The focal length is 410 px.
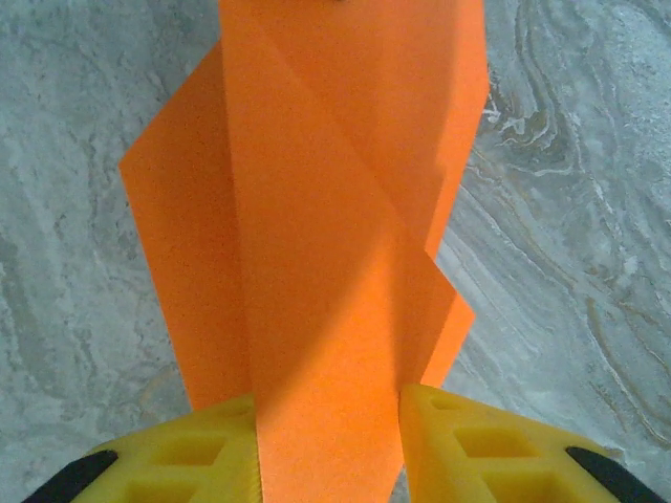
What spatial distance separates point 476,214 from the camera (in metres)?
0.14

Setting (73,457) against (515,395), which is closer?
(73,457)

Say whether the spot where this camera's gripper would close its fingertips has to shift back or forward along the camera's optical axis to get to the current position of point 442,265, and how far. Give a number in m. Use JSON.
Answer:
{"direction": "forward", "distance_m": 0.040}

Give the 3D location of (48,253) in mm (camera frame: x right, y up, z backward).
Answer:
(-75, 0, -105)

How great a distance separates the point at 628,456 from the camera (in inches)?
5.04

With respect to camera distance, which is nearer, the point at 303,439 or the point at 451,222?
the point at 303,439

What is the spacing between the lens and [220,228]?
0.11 m

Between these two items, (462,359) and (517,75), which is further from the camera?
(517,75)

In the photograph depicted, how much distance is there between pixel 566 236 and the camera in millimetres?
151

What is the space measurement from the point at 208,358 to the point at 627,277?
0.496ft

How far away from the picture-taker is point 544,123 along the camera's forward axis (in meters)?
0.17

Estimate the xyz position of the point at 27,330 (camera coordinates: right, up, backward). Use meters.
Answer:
(-0.075, -0.019, -0.098)

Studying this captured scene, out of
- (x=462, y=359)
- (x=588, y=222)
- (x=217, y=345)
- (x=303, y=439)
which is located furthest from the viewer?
(x=588, y=222)

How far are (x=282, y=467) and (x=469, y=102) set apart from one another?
0.14m

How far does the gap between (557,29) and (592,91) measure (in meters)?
0.04

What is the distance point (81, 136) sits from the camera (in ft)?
0.38

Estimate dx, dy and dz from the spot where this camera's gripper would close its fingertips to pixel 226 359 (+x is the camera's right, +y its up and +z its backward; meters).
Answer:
(-0.029, 0.008, -0.011)

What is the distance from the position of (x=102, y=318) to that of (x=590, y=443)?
0.11 meters

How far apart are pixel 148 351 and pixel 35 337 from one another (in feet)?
0.09

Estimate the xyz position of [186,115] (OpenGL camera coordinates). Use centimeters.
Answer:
(-4.3, 3.8, -11.5)

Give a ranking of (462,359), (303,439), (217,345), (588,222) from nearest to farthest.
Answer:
(303,439) < (217,345) < (462,359) < (588,222)

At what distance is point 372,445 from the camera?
0.09 m

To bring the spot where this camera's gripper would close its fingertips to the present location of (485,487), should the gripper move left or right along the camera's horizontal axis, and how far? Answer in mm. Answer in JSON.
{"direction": "right", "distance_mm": 19}

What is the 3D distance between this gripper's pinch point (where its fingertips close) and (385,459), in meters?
0.02

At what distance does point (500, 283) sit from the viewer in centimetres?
13.7

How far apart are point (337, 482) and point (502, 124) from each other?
0.14 metres

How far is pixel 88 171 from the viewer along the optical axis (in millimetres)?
114
